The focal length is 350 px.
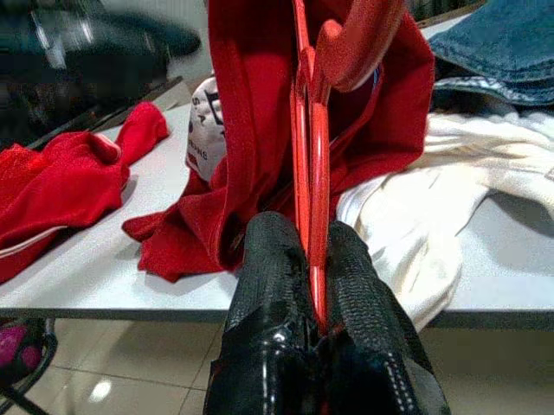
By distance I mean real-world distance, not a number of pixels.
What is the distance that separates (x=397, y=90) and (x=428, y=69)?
0.071 feet

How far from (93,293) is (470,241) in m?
0.323

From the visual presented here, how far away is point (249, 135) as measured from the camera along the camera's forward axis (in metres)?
0.174

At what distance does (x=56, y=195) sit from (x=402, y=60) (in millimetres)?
462

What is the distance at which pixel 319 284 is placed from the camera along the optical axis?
71mm

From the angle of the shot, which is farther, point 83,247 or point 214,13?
point 83,247

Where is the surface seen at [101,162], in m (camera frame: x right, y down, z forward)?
(-0.310, -0.079, 0.620)

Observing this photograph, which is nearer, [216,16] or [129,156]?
[216,16]

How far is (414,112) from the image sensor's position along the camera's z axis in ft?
0.766

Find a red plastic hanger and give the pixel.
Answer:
(309,155)

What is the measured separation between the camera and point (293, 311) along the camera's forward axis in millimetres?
58

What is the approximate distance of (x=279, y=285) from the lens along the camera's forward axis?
0.203ft

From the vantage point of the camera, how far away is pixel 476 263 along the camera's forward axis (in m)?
0.206

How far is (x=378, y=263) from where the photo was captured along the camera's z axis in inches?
7.85

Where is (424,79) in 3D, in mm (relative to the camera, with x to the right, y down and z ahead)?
(94, -81, 222)

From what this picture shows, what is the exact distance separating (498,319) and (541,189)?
0.075 meters

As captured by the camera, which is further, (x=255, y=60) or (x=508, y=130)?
(x=508, y=130)

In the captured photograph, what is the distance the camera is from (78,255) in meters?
0.417
